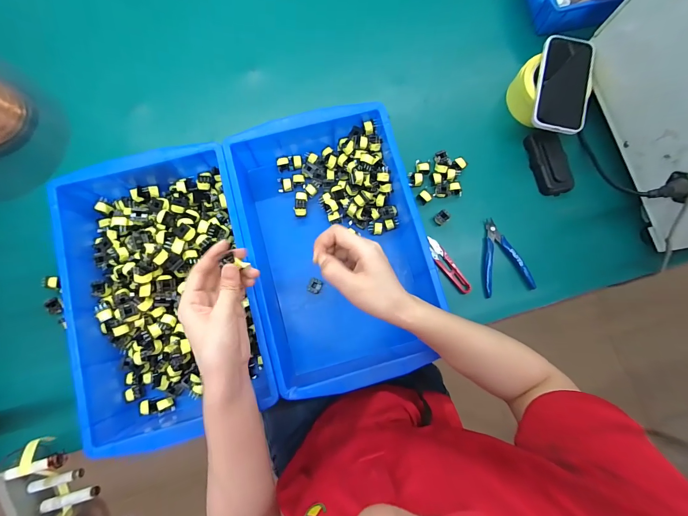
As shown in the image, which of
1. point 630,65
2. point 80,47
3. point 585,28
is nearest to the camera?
point 630,65

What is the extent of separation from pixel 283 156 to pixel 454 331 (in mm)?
358

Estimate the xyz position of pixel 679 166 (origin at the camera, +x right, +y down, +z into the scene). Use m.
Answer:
(0.415, -0.114, 0.400)

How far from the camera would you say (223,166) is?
436 mm

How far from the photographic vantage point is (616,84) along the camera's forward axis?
47.1cm

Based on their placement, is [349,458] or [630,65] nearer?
[349,458]

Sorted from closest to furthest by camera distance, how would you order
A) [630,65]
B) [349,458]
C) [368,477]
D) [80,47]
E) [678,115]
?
1. [368,477]
2. [349,458]
3. [678,115]
4. [630,65]
5. [80,47]

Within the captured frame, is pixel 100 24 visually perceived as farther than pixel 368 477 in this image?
Yes

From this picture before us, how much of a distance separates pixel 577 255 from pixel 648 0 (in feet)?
1.113

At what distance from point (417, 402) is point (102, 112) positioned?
2.381ft

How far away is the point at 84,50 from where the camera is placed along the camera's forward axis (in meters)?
0.552

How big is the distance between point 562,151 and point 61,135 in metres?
0.812

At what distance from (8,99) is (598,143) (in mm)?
913

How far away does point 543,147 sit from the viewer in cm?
50.1

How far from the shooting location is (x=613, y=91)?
47.5cm

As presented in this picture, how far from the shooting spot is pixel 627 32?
1.403 feet

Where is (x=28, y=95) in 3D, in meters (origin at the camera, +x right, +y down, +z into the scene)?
(-0.503, -0.259, 0.516)

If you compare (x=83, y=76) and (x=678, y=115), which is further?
(x=83, y=76)

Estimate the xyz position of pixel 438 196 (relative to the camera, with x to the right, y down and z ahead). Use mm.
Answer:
(149, -98, 513)

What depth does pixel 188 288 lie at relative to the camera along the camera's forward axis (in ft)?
1.089

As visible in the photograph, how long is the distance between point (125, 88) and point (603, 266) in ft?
2.871

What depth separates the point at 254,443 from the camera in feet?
1.193

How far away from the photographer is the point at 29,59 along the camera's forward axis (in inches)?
20.32
